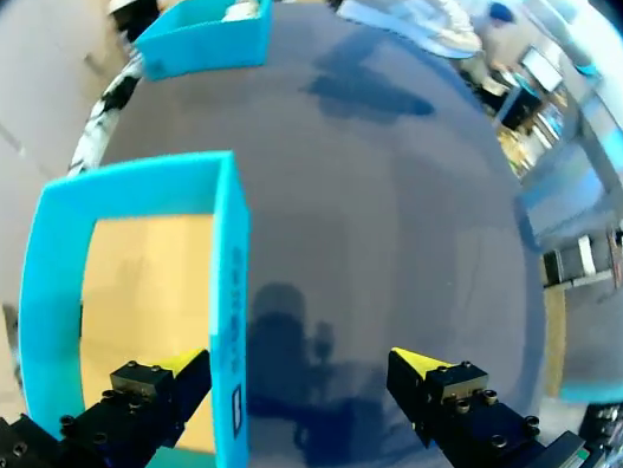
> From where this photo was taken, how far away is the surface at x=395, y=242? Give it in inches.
About 14.6in from the camera.
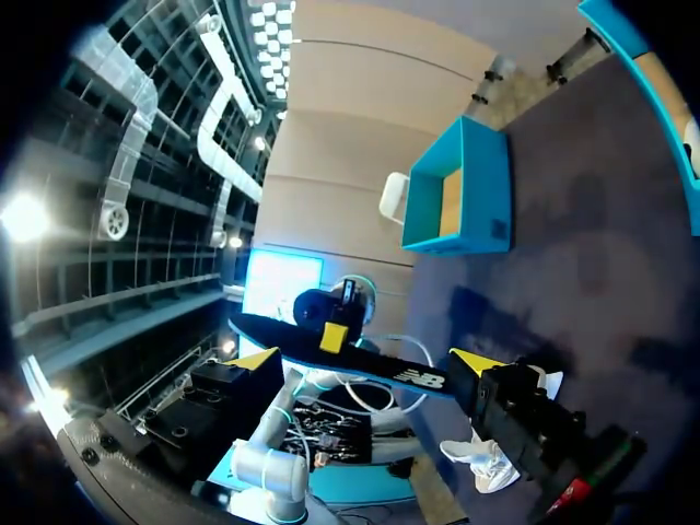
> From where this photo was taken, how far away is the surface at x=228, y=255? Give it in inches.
About 221.2in from the camera.
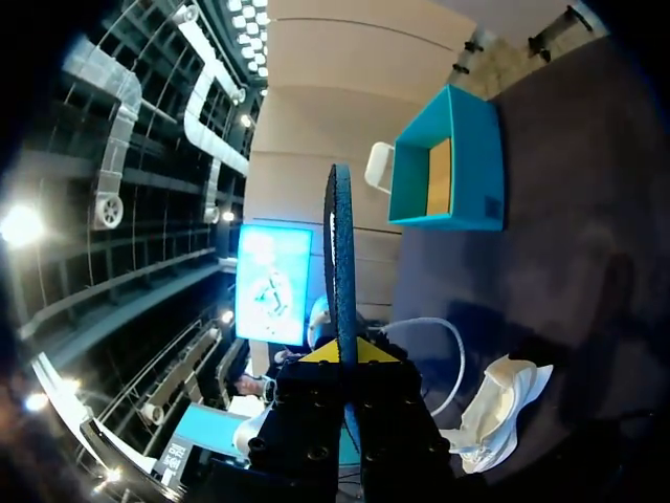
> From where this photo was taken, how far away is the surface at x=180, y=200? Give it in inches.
About 163.3in from the camera.
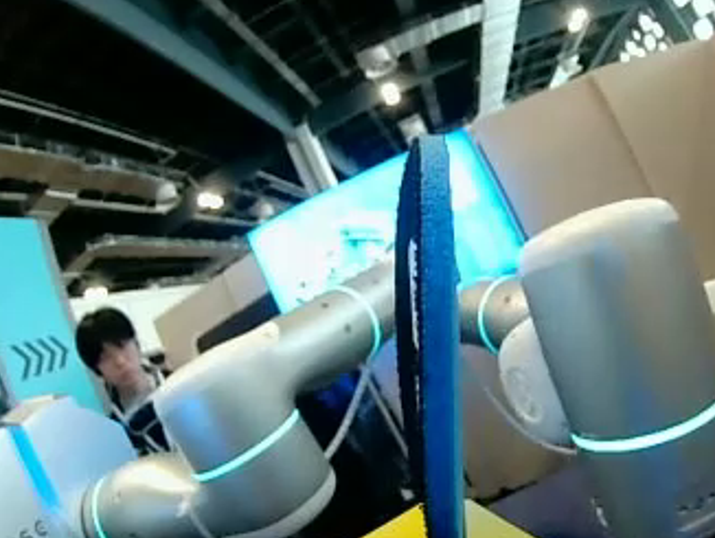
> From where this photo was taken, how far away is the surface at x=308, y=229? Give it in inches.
About 77.3in from the camera.
